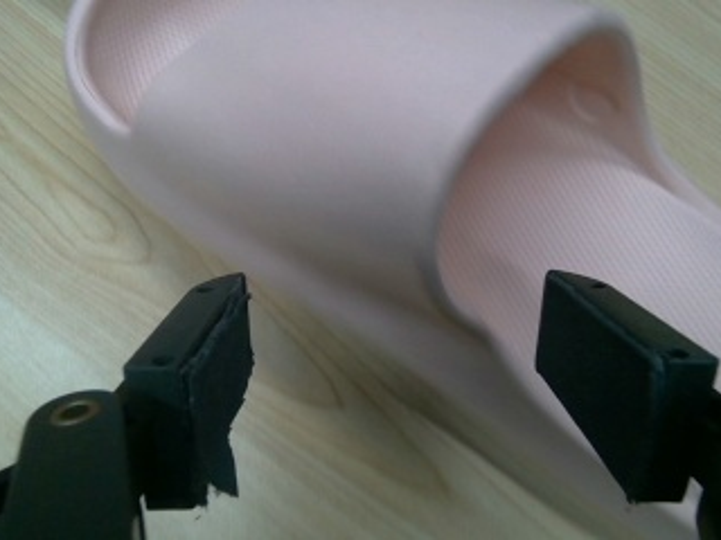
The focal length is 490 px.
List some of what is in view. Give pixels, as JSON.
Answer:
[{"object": "slipper", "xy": [352, 145]}]

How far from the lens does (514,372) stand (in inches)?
4.86

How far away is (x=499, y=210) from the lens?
16.4 cm

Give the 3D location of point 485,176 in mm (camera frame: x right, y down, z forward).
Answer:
(42, -32, 166)

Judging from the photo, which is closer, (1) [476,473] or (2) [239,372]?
(2) [239,372]

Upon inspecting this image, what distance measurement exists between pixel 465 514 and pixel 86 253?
0.142 meters

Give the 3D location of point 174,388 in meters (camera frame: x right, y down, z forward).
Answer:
(-0.025, 0.016, 0.065)

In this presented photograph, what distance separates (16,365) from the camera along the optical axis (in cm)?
14.5

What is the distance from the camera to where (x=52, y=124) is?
0.545ft

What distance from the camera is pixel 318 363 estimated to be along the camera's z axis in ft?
0.496

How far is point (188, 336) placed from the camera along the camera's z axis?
74mm

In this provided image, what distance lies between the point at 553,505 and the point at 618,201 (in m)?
0.100

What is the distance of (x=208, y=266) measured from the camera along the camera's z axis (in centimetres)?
15.7

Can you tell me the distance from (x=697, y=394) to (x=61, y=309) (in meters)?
0.162

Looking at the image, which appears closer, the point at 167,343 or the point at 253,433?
the point at 167,343

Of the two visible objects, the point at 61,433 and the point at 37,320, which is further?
the point at 37,320

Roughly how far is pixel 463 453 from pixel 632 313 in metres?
0.085

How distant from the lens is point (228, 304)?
0.284 ft
